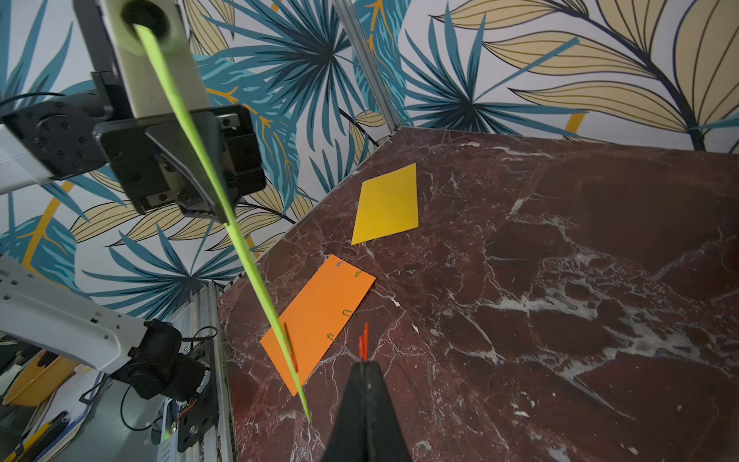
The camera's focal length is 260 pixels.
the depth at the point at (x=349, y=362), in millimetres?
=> Approximately 384 millimetres
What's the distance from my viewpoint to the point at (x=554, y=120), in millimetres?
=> Approximately 476 millimetres
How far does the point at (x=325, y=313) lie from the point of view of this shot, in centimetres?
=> Approximately 46.5 centimetres
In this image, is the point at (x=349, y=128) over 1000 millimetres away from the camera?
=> No
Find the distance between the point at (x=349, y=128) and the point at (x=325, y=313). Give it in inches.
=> Approximately 22.1 inches
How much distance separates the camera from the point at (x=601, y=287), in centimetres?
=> Approximately 29.4 centimetres
